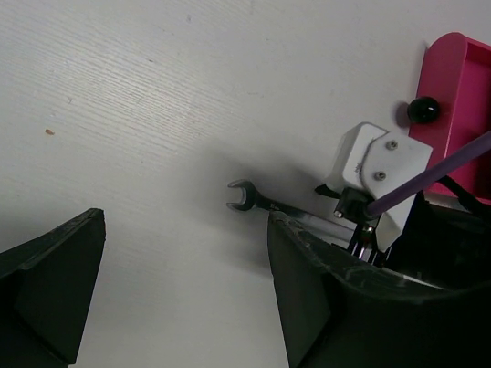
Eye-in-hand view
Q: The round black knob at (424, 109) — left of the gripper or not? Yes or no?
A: No
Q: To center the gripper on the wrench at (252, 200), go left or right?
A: Right
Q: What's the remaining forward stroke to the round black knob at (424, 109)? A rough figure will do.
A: 22 centimeters
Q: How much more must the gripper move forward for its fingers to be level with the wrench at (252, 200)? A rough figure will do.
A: 12 centimeters
